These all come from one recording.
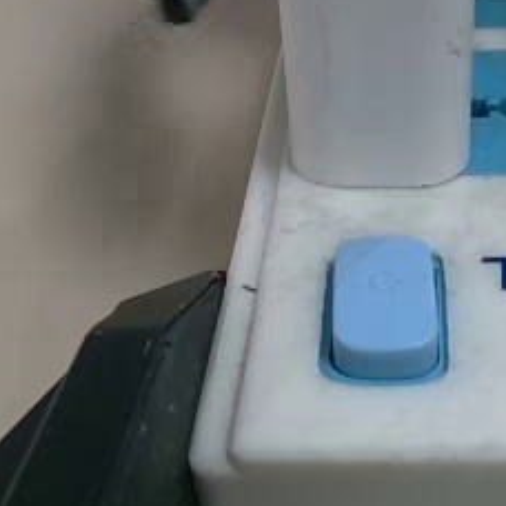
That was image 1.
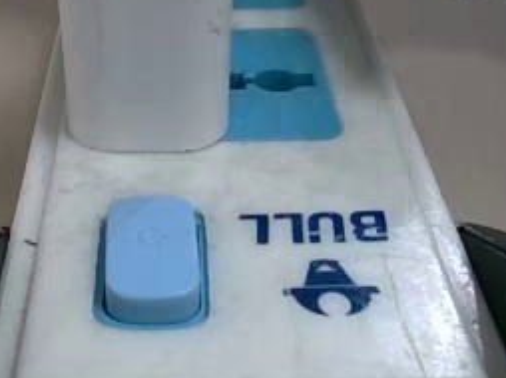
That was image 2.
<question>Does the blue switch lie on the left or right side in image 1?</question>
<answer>right</answer>
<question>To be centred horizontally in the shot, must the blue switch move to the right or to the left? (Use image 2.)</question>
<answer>right</answer>
